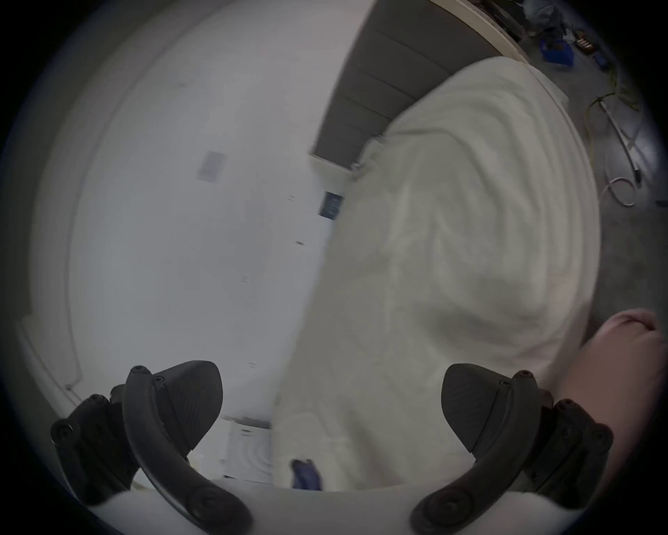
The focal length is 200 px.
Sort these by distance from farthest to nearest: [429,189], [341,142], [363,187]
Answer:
[341,142] → [363,187] → [429,189]

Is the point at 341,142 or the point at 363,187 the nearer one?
the point at 363,187

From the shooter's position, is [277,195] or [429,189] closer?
[429,189]

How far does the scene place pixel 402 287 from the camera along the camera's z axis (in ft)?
1.28

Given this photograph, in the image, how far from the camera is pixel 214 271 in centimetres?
117.3

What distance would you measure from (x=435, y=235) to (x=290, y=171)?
1.17m

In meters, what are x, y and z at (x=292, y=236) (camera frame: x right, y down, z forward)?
(-0.277, -0.208, 1.279)

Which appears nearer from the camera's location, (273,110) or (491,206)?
(491,206)

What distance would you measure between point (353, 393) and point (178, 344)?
146.0 centimetres

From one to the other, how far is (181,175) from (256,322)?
119.6 centimetres

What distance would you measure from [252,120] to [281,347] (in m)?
1.68

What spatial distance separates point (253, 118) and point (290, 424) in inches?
79.13

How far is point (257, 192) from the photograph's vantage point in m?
1.18

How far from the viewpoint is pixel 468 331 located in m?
0.22

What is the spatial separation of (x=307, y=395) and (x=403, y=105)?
3.989 feet

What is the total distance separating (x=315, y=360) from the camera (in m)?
0.79

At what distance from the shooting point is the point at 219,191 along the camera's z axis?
1117mm

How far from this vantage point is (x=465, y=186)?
269 millimetres

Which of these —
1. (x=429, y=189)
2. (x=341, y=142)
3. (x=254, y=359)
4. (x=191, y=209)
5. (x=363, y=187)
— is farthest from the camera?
(x=254, y=359)

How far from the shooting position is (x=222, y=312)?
1.22 meters

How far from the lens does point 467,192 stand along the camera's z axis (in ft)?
0.86

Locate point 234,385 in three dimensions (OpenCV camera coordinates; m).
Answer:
(-0.809, 0.954, 1.291)

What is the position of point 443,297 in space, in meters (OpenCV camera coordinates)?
(0.174, 0.048, 0.281)
